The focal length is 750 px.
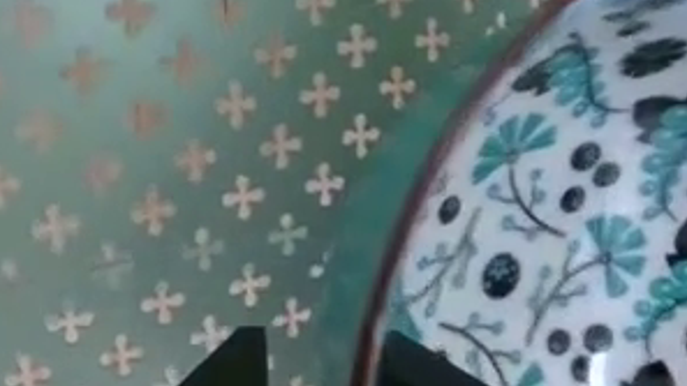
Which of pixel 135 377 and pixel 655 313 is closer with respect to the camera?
pixel 135 377

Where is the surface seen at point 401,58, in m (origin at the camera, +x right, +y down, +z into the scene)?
(0.010, -0.024, 0.139)

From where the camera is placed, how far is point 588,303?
15.1 centimetres

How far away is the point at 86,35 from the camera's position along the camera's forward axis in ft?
0.378

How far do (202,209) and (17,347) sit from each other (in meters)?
0.038

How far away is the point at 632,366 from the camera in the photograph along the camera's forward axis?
15.2 centimetres

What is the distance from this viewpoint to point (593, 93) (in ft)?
0.453

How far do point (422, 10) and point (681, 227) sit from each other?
0.065 m

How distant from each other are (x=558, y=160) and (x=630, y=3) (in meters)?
0.032

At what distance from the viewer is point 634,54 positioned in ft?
0.440

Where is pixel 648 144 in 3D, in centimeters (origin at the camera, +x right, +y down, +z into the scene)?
(5.5, -0.9, 14.6)

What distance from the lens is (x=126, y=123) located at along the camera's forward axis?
12.0 centimetres

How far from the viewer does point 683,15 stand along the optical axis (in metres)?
0.127

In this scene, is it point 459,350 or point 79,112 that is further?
point 459,350

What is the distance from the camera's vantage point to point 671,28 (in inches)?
5.11

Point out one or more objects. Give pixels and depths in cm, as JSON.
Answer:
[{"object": "teal floral bowl", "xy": [683, 225], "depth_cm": 15.1}]
